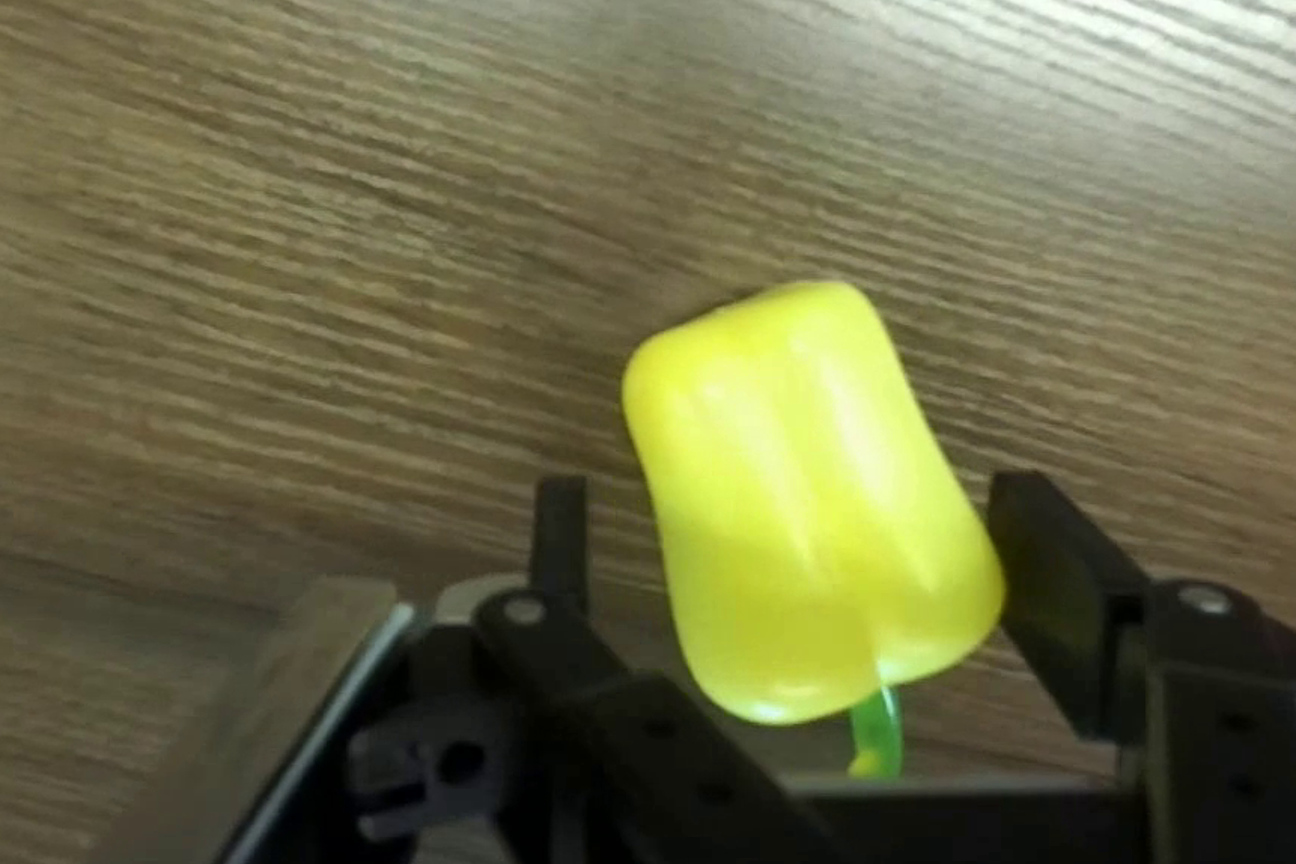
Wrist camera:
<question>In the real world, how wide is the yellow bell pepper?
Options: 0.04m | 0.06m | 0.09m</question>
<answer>0.04m</answer>
